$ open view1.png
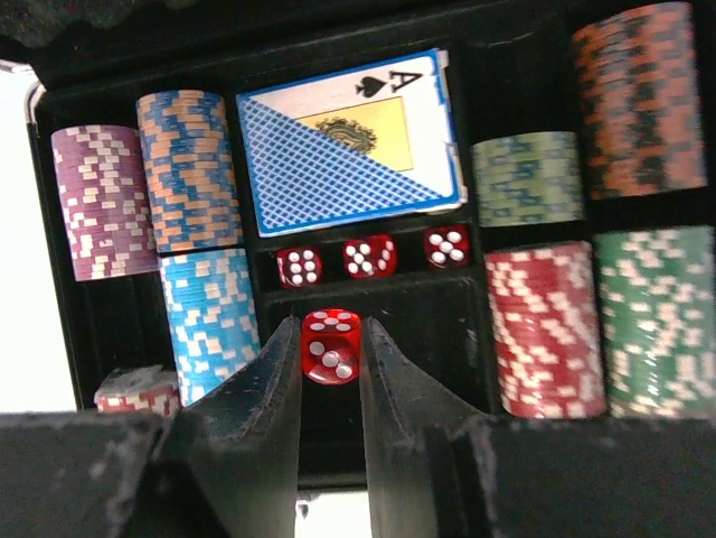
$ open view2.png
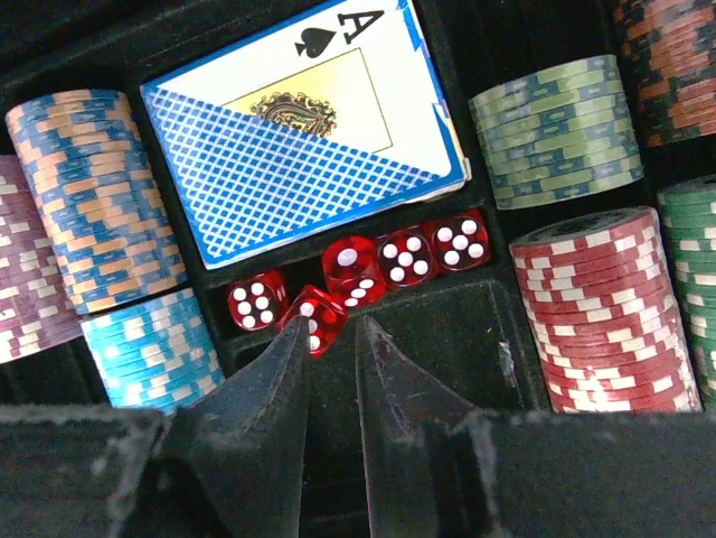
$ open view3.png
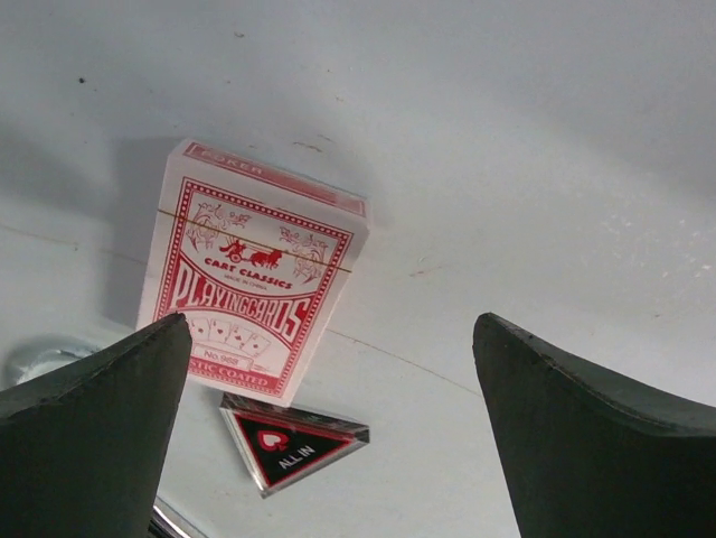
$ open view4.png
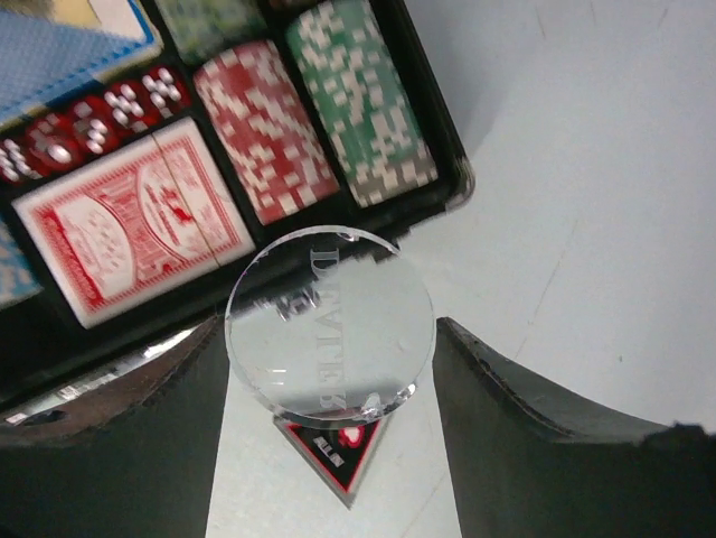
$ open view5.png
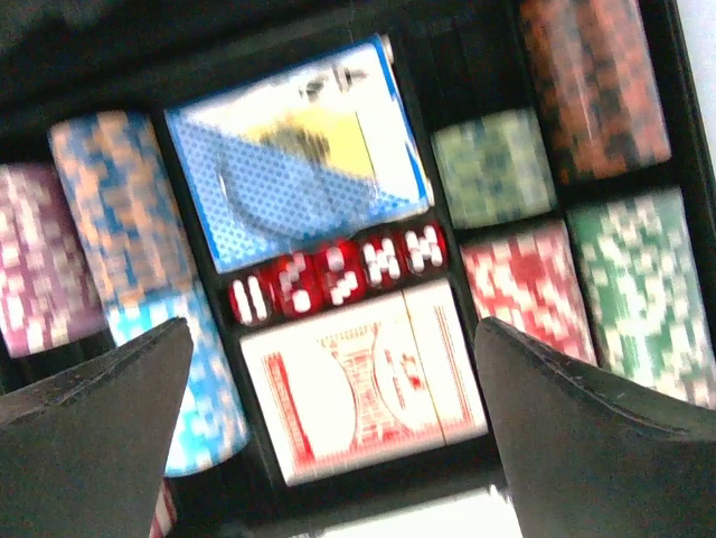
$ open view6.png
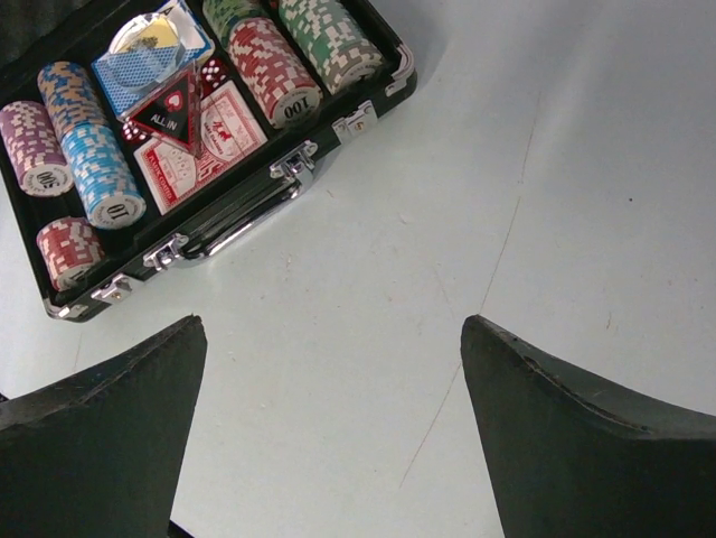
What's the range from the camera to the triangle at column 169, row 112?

Roughly 12.9 in.

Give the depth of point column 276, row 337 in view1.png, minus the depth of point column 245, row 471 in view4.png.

-6.0 in.

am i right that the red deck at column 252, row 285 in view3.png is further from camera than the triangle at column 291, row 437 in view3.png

No.

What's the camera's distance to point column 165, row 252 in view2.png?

Roughly 6.1 in.

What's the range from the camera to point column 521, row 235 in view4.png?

Roughly 10.7 in.

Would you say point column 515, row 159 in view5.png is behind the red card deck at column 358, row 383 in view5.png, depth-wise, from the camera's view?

No.

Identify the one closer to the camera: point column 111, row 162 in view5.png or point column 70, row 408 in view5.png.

Point column 70, row 408 in view5.png.

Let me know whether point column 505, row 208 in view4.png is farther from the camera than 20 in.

No.

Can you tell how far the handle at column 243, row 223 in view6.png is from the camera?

Roughly 13.1 in.

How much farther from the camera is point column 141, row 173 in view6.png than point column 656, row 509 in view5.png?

10.9 in.

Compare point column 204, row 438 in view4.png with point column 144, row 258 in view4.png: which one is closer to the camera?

Point column 204, row 438 in view4.png.

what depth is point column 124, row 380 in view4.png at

Roughly 3.6 in.

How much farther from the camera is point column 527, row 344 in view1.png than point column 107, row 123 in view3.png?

1.6 in.

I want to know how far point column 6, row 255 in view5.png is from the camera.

Roughly 6.7 in.

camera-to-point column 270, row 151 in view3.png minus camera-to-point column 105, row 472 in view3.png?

Roughly 2.5 in.

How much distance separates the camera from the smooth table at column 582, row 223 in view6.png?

Roughly 11.4 in.

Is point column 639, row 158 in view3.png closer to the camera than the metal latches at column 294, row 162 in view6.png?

Yes.

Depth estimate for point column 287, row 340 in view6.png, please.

Roughly 12.5 in.

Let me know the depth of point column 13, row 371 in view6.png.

Roughly 14.3 in.

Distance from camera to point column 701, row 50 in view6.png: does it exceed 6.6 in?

Yes.

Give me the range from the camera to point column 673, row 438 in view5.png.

Roughly 2.5 in.

